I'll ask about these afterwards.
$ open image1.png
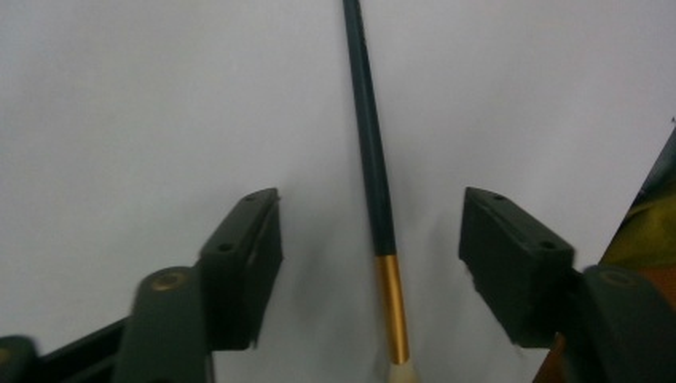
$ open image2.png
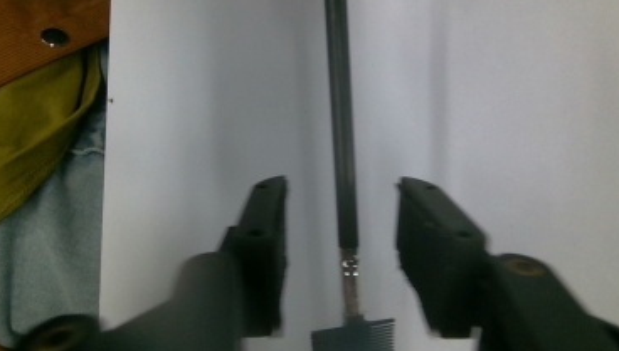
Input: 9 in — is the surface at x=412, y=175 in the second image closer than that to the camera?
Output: yes
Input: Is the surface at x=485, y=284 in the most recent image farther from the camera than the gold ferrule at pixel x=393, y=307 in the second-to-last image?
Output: no
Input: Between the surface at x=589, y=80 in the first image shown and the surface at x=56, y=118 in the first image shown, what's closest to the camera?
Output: the surface at x=56, y=118 in the first image shown
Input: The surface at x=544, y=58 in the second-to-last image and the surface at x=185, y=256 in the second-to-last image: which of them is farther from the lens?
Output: the surface at x=544, y=58 in the second-to-last image
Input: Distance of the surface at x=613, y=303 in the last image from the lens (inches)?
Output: 5.6 in
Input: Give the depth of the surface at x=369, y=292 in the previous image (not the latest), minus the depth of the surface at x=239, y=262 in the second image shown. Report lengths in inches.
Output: 1.8 in
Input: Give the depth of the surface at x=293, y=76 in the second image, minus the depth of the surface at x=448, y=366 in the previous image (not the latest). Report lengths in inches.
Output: 1.3 in
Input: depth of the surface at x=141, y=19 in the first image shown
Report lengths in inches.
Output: 4.4 in
